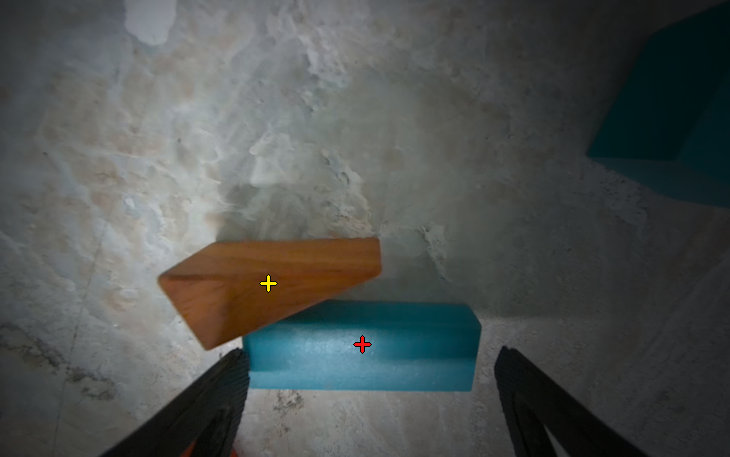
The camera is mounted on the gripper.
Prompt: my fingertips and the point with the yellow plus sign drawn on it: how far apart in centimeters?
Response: 5.0 centimetres.

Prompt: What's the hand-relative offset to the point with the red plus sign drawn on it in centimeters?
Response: Left by 0.4 centimetres, then up by 1.1 centimetres, then forward by 0.2 centimetres.

